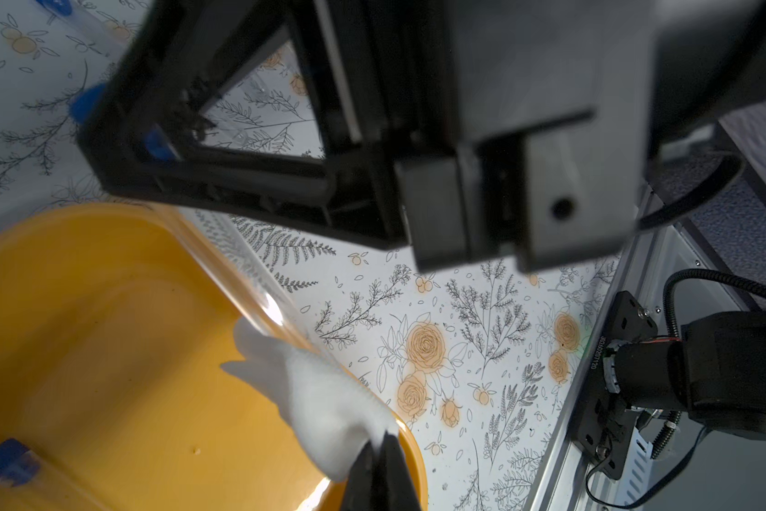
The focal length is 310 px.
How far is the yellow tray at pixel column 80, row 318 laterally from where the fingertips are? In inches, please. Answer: Left by 6.8 in.
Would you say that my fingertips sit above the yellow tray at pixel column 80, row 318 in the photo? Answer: No.
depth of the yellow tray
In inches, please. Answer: 7.2 in.
